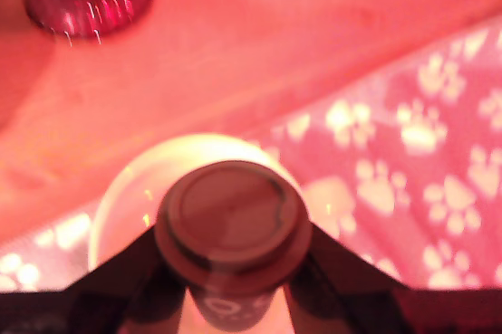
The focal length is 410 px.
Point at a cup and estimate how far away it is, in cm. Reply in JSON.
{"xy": [233, 230], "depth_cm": 8.5}
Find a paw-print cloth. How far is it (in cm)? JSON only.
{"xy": [394, 157], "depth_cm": 24.6}
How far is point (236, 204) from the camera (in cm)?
9.0
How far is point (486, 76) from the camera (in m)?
0.276
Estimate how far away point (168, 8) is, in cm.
29.9
